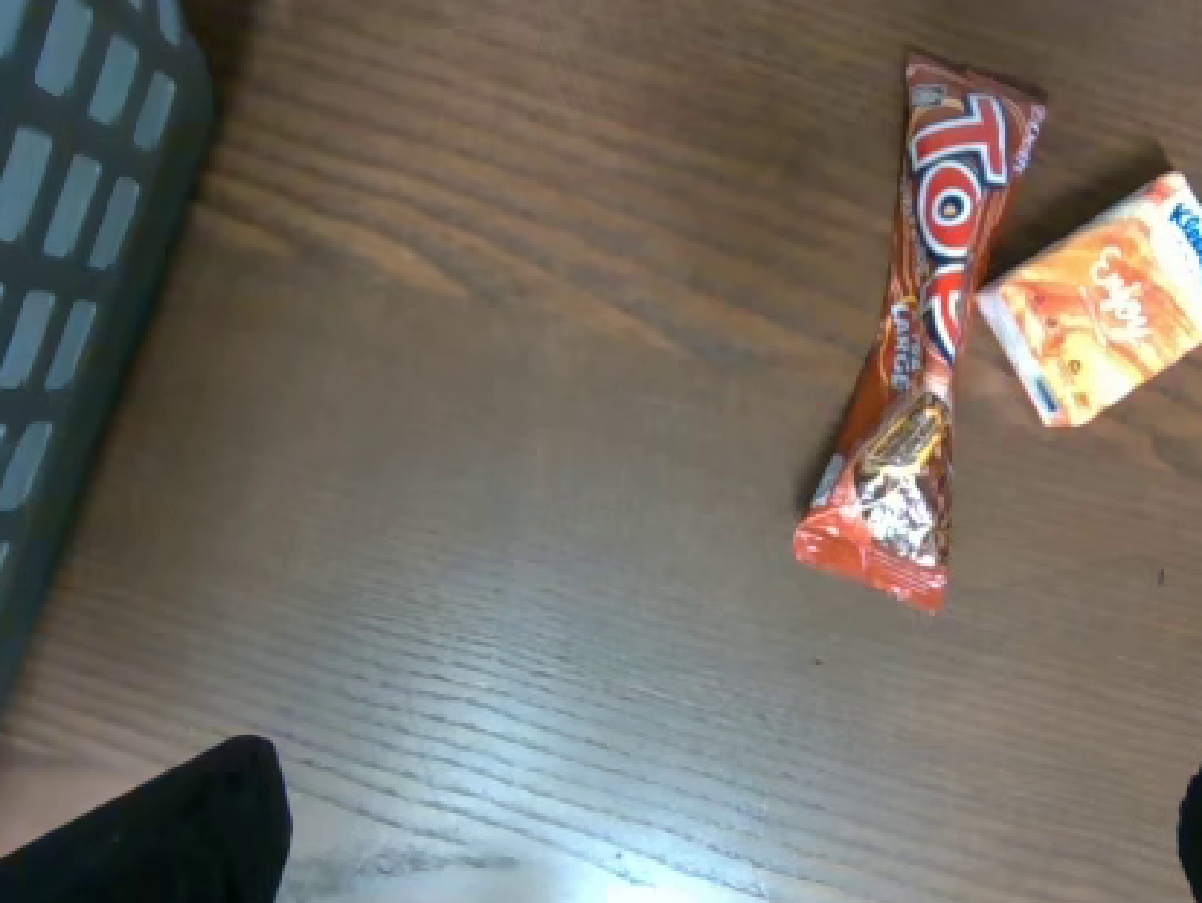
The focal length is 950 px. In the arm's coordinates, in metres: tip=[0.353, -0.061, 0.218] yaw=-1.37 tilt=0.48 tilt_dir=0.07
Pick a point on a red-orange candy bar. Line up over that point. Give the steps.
Red-orange candy bar: pixel (875, 526)
Going straight down, the gripper lands at: (679, 569)
Gap right in the image ≈ 0.062 m
Gap up in the image ≈ 0.016 m
Image right, in the arm's axes = (cos(yaw), sin(yaw)) = (cos(-1.37), sin(-1.37)) = (0.199, -0.980)
Image up, in the arm's axes = (-sin(yaw), cos(yaw)) = (0.980, 0.199)
Move = gap right · image right + gap up · image up = 0.062 · (0.199, -0.980) + 0.016 · (0.980, 0.199) = (0.028, -0.058) m
New position = tip + move = (0.353, -0.061) + (0.028, -0.058) = (0.381, -0.119) m
Distance to move = √(0.028² + (-0.058)²) = 0.064 m
Lined up before moving (within 0.02 m)? 0.064 ≥ 0.02, so no
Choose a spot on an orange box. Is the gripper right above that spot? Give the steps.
Orange box: pixel (1101, 312)
Going straight down, the gripper lands at: (679, 569)
Gap right in the image ≈ 0.133 m
Gap up in the image ≈ 0.085 m
Image right, in the arm's axes = (cos(yaw), sin(yaw)) = (cos(-1.37), sin(-1.37)) = (0.199, -0.980)
Image up, in the arm's axes = (-sin(yaw), cos(yaw)) = (0.980, 0.199)
Move = gap right · image right + gap up · image up = 0.133 · (0.199, -0.980) + 0.085 · (0.980, 0.199) = (0.110, -0.113) m
New position = tip + move = (0.353, -0.061) + (0.110, -0.113) = (0.463, -0.174) m
Distance to move = √(0.110² + (-0.113)²) = 0.158 m
Lined up (within 0.02 m)? 0.158 ≥ 0.02, so no
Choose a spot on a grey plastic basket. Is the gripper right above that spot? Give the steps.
Grey plastic basket: pixel (4, 100)
Going straight down, the gripper lands at: (679, 569)
Gap right in the image ≈ -0.151 m
Gap up in the image ≈ 0.111 m
Image right, in the arm's axes = (cos(yaw), sin(yaw)) = (cos(-1.37), sin(-1.37)) = (0.199, -0.980)
Image up, in the arm's axes = (-sin(yaw), cos(yaw)) = (0.980, 0.199)
Move = gap right · image right + gap up · image up = -0.151 · (0.199, -0.980) + 0.111 · (0.980, 0.199) = (0.079, 0.170) m
New position = tip + move = (0.353, -0.061) + (0.079, 0.170) = (0.432, 0.109) m
Distance to move = √(0.079² + 0.170²) = 0.187 m
Lined up (within 0.02 m)? 0.187 ≥ 0.02, so no
